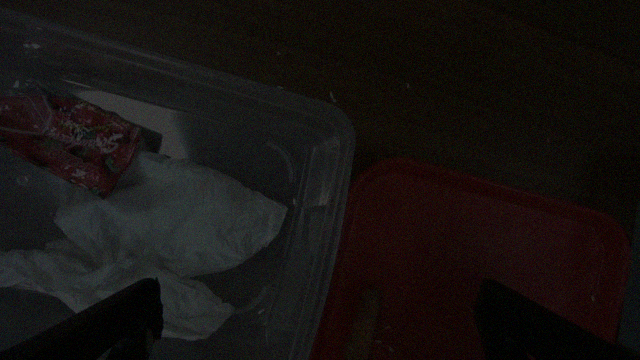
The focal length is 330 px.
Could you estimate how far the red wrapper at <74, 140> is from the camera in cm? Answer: 23.4 cm.
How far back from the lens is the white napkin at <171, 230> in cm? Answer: 23.3 cm.
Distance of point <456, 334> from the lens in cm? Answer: 30.5 cm.
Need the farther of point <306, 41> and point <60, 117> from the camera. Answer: Point <306, 41>.
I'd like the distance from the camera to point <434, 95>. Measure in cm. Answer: 30.1 cm.
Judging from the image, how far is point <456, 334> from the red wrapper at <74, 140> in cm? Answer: 36.1 cm.
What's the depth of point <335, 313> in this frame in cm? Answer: 28.5 cm.
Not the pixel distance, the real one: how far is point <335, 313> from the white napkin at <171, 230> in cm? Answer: 15.4 cm.
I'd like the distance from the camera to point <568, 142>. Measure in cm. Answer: 32.6 cm.
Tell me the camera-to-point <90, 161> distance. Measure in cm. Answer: 22.9 cm.
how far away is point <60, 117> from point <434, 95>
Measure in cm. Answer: 30.5 cm.
